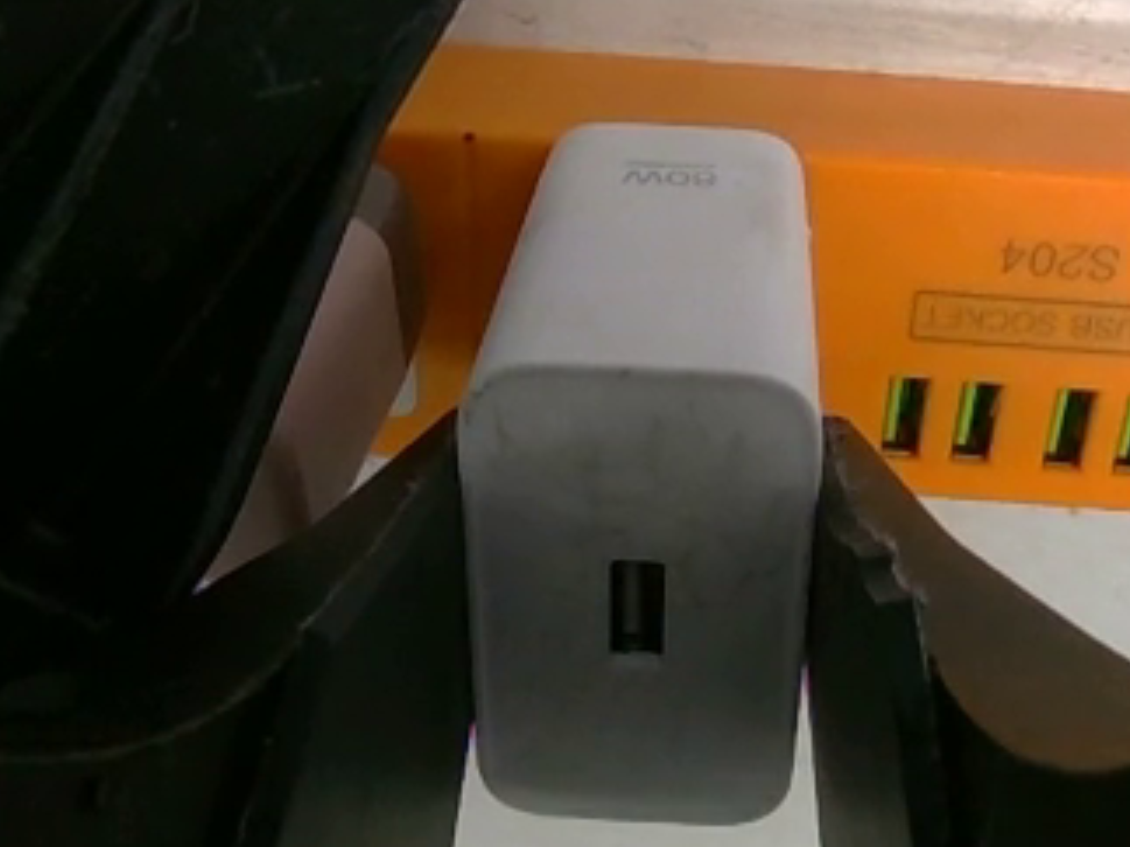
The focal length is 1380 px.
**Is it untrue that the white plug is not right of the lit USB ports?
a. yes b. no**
b

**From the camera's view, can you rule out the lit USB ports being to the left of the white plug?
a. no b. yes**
b

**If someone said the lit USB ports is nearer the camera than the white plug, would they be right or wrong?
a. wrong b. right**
a

